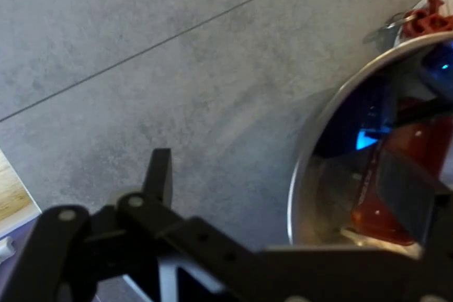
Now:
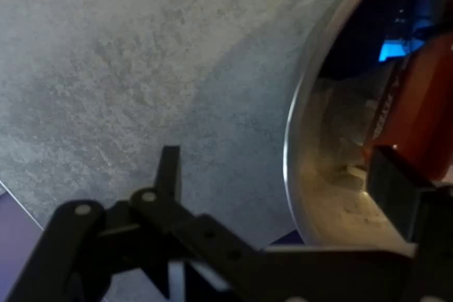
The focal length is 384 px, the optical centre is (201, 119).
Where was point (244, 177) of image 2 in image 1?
[253, 236]
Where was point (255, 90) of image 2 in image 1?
[262, 163]
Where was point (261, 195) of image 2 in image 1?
hidden
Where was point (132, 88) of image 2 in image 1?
hidden
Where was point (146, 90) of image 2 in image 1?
[177, 161]
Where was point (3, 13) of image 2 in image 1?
[76, 102]
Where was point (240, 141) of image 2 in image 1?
[250, 204]
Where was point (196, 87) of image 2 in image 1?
[216, 159]
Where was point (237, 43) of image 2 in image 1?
[249, 126]
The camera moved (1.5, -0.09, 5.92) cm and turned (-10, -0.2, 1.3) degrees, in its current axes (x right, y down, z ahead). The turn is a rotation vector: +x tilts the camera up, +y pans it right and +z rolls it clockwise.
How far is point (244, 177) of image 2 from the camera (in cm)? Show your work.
Match in image 1: (253, 236)
Lens distortion: small
Corrected for the turn = (253, 236) rotated by (10, 0.2, -1.3) degrees = (254, 165)
Shift in y = 165 - 177 = -12 px
Pixels from centre = 165 - 119 = 46 px
Depth = (focal length * move down - pixels from centre * move ahead) / shift = (384 * (-0.09) - 46 * 5.92) / (-12) = (-34.56 - 272.32) / (-12) = -306.88 / (-12) = 25.6 cm
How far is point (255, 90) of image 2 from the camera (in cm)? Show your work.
Match in image 1: (262, 163)
Lens distortion: small
Corrected for the turn = (262, 163) rotated by (10, 0.2, -1.3) degrees = (263, 94)
Shift in x = 263 - 255 = 8 px, too small to triangulate
Depth: about 23.1 cm
